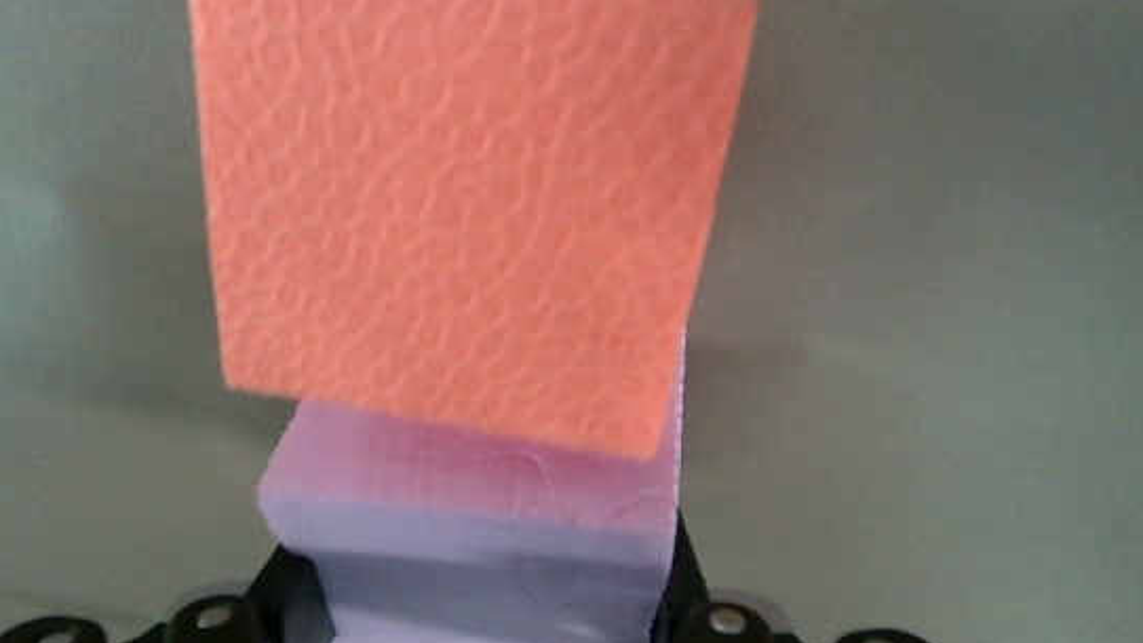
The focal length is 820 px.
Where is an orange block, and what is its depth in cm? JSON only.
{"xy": [465, 148], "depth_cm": 9.2}
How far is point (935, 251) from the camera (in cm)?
15.2
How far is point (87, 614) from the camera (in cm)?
27.9
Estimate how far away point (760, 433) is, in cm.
18.4
